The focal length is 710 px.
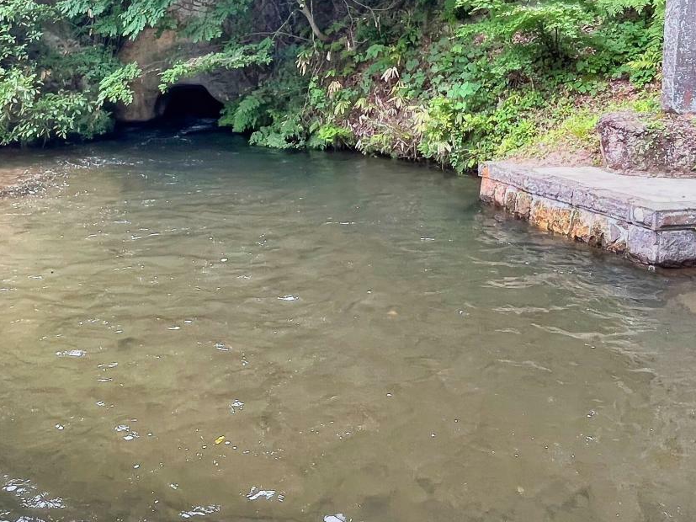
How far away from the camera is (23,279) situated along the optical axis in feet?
21.5

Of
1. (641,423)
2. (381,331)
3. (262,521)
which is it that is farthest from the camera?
(381,331)

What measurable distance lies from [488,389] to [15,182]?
346 inches

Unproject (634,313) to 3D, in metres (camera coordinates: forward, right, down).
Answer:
(5.68, 2.14, 0.34)

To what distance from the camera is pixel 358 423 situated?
14.3ft

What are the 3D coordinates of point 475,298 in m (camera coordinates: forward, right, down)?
(6.06, 1.03, 0.25)

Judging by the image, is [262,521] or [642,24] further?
[642,24]

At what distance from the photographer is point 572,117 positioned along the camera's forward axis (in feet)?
32.1

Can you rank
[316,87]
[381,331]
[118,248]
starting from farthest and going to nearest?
[316,87]
[118,248]
[381,331]

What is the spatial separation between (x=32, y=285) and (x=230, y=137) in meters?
8.73

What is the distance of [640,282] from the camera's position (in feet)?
20.4

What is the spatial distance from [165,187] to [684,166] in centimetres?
678

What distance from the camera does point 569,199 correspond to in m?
7.30

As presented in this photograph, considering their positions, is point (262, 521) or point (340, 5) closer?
point (262, 521)

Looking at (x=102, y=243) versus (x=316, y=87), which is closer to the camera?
(x=102, y=243)

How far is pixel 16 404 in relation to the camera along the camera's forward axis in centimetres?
454

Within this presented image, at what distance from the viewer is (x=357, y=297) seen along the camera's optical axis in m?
6.14

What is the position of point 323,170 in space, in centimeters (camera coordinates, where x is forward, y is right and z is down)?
(1121, -41, -149)

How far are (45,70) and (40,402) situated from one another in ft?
37.3

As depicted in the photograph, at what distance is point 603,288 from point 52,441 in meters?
4.35

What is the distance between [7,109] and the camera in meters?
13.2

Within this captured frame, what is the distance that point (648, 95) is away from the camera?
9477 mm

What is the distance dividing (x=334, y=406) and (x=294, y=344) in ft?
2.87
